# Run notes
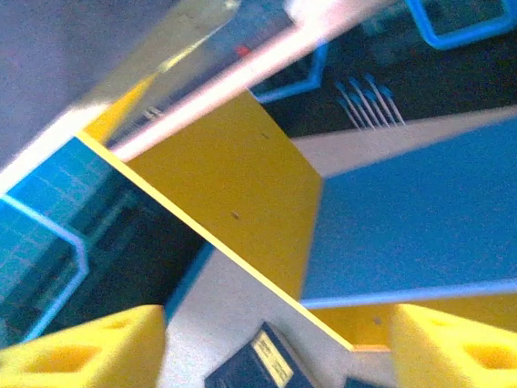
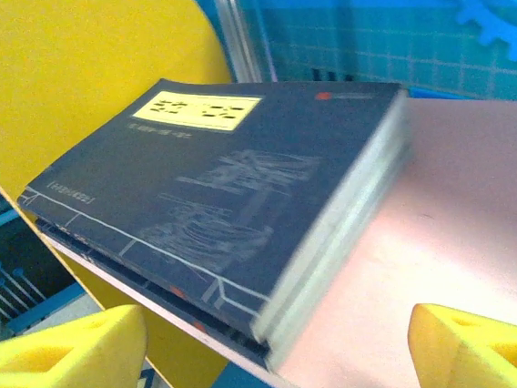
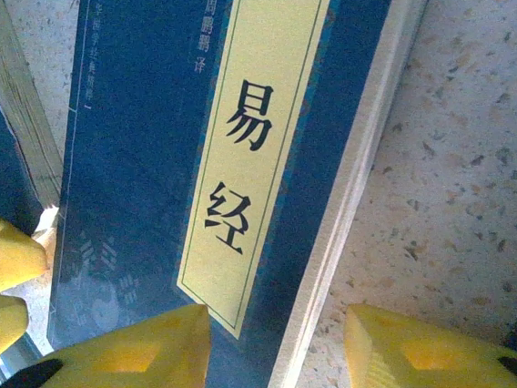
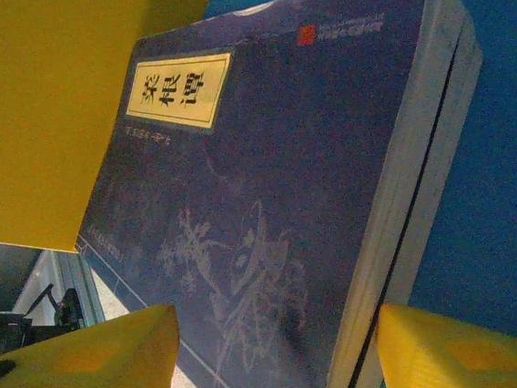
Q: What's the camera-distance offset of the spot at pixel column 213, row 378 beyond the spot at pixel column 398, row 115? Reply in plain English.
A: Looks like 2.8 cm.
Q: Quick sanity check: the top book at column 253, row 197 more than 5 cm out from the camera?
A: yes
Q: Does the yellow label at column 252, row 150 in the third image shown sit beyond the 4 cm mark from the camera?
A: yes
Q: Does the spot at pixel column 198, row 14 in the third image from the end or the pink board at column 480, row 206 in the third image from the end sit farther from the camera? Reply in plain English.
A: The spot at pixel column 198, row 14 in the third image from the end is the farther one.
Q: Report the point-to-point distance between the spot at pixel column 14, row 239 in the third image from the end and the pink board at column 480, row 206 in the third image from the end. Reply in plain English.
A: The distance is about 83.5 cm.
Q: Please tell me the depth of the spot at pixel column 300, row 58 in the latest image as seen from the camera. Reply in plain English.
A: Depth: 10.6 cm.
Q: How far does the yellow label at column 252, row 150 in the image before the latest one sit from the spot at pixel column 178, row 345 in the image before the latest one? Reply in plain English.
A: roughly 4.8 cm
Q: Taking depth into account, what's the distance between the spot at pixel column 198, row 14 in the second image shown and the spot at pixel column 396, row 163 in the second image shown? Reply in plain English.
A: About 20.7 cm, straight-line.
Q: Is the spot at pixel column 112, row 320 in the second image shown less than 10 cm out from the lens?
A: yes
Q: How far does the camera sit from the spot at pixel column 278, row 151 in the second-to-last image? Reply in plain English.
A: 8.6 cm from the camera.
